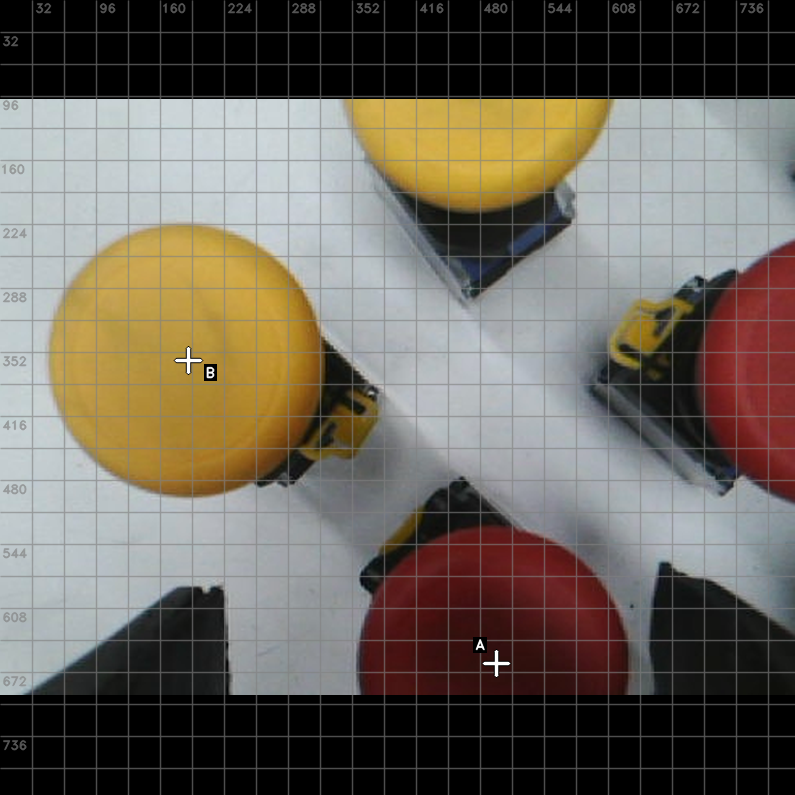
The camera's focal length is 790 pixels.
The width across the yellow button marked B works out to 3.7cm.
